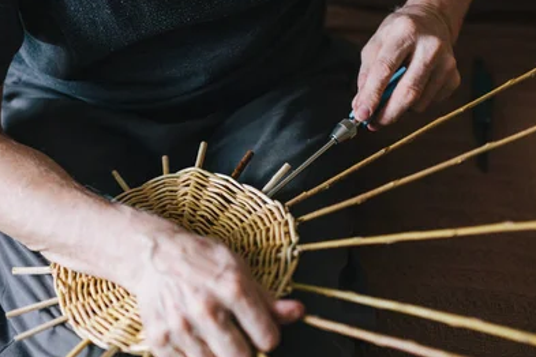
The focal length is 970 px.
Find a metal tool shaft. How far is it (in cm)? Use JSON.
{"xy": [302, 166], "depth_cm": 90.6}
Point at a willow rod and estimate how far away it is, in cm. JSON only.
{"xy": [41, 327], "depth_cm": 84.0}
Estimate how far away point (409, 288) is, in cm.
101.5
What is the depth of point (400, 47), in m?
0.926
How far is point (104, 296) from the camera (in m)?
0.846
